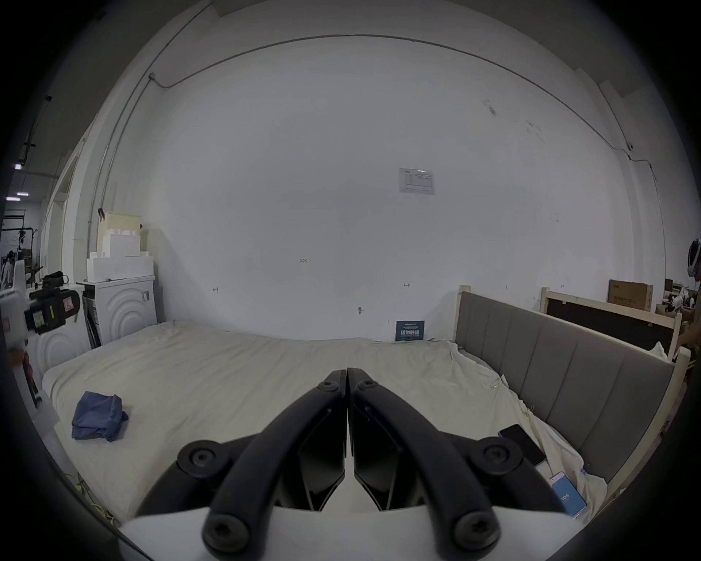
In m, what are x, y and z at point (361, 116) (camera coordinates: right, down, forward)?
(0.070, -1.097, 1.102)

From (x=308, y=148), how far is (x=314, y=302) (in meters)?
0.981

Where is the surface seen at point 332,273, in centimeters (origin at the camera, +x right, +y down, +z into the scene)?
(-10.7, -4.6, 119.4)

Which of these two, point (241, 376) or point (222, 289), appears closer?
point (241, 376)

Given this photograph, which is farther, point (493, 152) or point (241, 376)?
point (493, 152)

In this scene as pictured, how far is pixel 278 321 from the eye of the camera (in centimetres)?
122.5

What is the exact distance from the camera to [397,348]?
104.3cm

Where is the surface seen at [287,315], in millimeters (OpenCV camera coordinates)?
(-385, 210, 1221)

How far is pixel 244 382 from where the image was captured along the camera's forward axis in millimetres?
646

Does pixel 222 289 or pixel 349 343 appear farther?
pixel 222 289

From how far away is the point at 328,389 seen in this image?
83 mm

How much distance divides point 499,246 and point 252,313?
168.4 centimetres

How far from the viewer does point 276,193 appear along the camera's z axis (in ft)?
3.818

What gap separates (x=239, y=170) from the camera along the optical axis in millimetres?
1156

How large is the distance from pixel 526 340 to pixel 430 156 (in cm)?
117.0

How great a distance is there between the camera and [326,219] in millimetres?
1170

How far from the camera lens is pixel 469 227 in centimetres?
114.3

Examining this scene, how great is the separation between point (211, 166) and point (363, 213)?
3.904 ft

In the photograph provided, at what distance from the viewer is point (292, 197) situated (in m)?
1.164

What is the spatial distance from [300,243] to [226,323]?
0.759 metres

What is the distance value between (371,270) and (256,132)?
4.160ft
